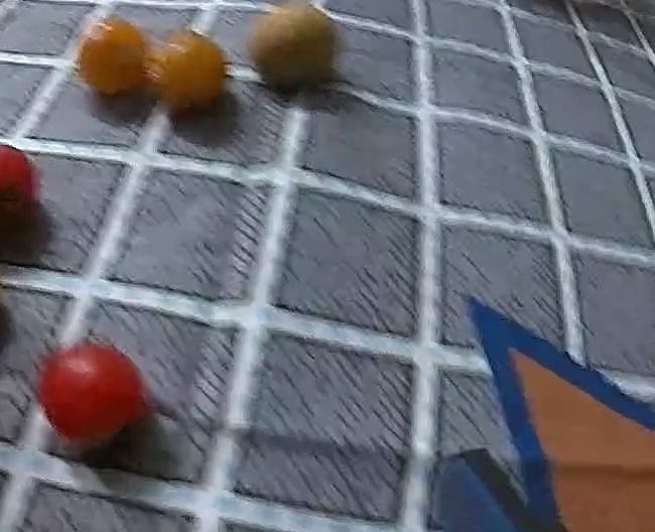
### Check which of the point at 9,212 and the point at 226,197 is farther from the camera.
the point at 226,197

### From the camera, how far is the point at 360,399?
about 12.8cm

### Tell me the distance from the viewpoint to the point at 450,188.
about 17.0cm

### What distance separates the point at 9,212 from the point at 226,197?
about 5.4cm

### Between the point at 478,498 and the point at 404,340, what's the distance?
about 4.5cm

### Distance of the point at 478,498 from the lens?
about 10.1cm

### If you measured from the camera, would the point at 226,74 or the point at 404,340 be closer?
the point at 404,340

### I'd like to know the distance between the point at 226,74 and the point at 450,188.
about 7.0cm

